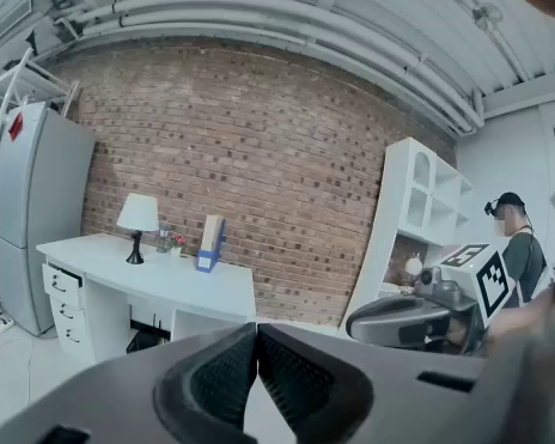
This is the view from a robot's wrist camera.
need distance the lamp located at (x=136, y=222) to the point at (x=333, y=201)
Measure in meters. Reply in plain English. Best guess: 1.23 meters.
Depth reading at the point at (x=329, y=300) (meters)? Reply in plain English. Roughly 1.37 meters.
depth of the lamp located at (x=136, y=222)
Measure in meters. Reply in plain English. Around 0.69 meters.
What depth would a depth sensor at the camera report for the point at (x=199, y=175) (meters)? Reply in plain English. About 1.14 meters from the camera.
